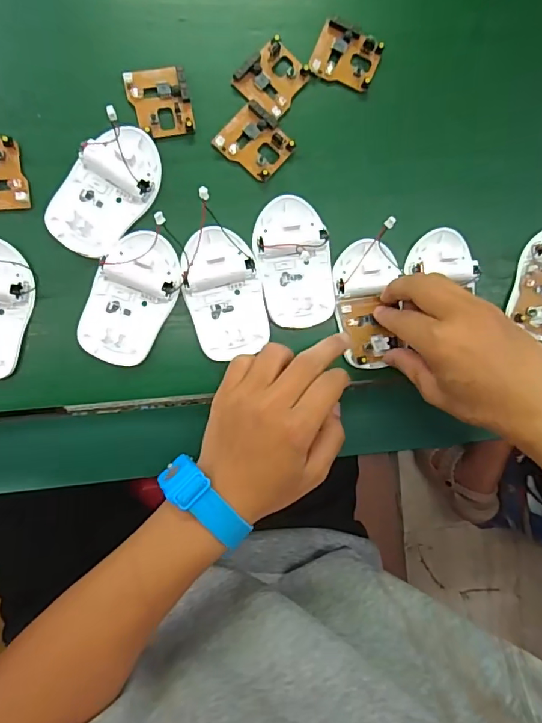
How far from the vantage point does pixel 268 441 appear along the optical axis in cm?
29.6

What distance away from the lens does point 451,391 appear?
11.63 inches

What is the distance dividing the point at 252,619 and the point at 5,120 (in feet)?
1.355

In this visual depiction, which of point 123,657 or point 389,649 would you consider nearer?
point 123,657

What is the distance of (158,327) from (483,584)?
1.245 m

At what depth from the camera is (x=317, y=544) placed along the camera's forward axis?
1.610ft

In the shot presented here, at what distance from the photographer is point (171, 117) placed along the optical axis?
1.159ft

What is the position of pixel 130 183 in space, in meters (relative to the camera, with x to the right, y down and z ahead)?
(-0.101, -0.127, 0.338)

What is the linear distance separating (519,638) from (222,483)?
4.409 ft

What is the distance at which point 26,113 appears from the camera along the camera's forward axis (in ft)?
1.126

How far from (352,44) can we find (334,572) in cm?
44.4

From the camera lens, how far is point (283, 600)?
36.8 cm

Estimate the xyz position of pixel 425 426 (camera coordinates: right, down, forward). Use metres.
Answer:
(0.125, 0.053, 0.382)

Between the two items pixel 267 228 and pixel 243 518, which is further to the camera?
pixel 267 228

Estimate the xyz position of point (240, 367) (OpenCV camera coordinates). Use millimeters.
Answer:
(-21, 4, 325)

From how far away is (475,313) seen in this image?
284 millimetres

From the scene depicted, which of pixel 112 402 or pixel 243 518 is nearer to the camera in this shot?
pixel 243 518

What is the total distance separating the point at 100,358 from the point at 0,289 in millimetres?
81

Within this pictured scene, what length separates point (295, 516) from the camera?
0.513 m

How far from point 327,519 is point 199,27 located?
478 mm

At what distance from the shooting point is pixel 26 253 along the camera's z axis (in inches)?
13.32
